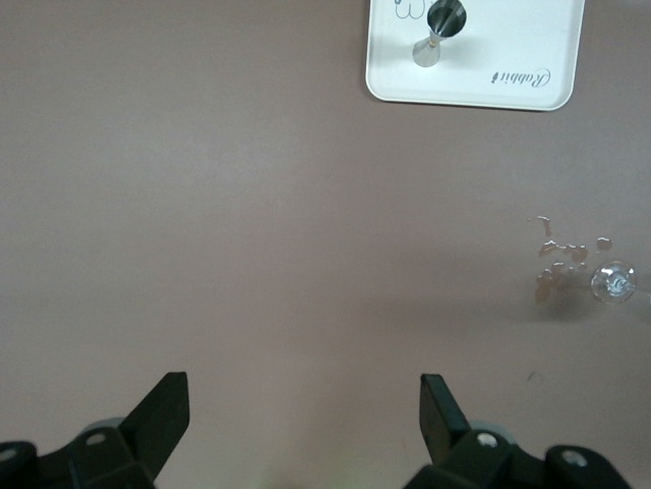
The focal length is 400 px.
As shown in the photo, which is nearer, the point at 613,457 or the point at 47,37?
the point at 47,37

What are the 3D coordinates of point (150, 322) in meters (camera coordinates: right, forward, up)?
(-0.293, 0.643, -0.120)

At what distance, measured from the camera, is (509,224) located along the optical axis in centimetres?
61.5

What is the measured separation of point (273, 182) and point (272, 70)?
166 millimetres

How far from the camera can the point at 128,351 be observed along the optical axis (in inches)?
25.60

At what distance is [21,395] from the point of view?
66.3 cm

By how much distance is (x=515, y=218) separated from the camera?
0.613m

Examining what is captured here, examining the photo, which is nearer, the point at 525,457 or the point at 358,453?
the point at 525,457

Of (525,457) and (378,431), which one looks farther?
(378,431)

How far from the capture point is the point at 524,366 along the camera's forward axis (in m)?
0.643

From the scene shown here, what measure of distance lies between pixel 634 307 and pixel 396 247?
1.303 feet

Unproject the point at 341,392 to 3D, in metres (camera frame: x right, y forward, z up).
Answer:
(0.021, 0.654, -0.239)

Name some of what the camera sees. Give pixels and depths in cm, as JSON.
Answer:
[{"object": "tray", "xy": [488, 86], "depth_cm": 58.7}]

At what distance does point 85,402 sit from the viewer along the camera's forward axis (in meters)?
0.663

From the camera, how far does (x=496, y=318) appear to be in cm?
63.4

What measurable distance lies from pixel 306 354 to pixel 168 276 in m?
0.256

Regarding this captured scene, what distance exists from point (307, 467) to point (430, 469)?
671 mm

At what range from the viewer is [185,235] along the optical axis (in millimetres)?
624
